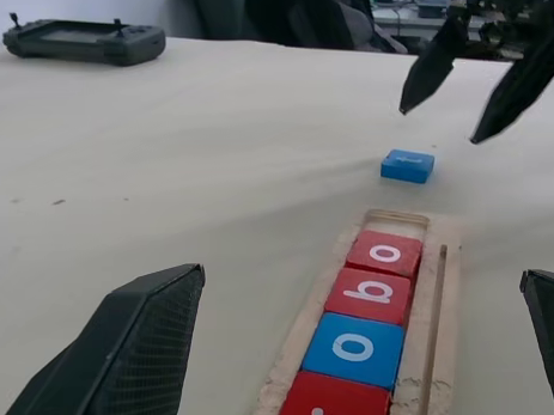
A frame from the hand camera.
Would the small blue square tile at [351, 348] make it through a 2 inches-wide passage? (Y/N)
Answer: Y
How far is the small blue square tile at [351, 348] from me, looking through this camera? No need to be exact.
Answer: Roughly 6 inches
